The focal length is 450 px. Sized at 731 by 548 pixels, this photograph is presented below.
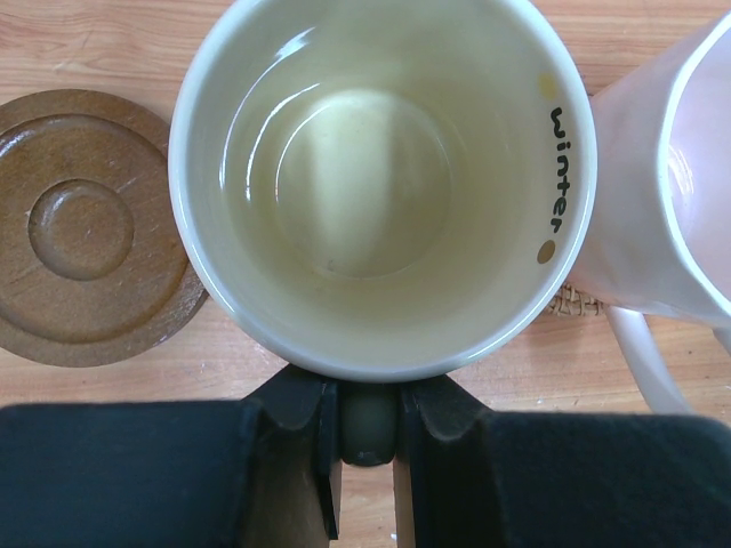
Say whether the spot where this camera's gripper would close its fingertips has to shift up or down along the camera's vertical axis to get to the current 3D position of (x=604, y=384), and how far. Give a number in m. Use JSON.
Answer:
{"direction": "down", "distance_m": 0.030}

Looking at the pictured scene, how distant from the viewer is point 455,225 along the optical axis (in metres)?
0.140

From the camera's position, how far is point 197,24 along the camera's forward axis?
18.6cm

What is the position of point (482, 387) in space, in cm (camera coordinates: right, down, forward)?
(4.9, 4.9, 20.0)

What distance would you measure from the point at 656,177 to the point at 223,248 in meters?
0.101

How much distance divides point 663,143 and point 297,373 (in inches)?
3.90

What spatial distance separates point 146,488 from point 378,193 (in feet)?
0.405

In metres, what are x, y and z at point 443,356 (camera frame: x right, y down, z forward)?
(0.015, 0.016, 0.093)

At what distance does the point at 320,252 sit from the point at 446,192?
0.045m

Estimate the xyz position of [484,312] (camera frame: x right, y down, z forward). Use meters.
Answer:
(0.026, 0.008, 0.102)

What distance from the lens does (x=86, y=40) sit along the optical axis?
7.18 inches

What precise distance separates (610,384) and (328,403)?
172 millimetres

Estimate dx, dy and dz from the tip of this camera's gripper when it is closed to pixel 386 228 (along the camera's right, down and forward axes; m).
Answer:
(0.005, -0.035, -0.003)

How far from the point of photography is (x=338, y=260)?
0.477 ft

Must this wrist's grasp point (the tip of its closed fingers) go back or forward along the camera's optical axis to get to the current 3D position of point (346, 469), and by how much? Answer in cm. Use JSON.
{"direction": "forward", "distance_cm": 4.7}

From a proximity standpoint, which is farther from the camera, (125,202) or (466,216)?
(125,202)

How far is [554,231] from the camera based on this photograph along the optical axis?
9.9 cm

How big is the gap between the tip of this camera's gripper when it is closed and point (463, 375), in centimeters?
6.9

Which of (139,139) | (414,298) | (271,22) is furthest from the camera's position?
(139,139)

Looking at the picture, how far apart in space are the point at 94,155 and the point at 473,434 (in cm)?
19.3

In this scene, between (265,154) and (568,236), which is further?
(265,154)

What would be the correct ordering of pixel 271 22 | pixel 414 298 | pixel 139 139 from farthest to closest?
pixel 139 139
pixel 414 298
pixel 271 22

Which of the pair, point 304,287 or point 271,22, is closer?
point 271,22

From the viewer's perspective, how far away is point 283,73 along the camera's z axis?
11.3cm

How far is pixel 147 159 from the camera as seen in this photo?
0.581 ft

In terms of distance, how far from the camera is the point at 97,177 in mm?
177

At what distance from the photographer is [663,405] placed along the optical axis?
152 millimetres
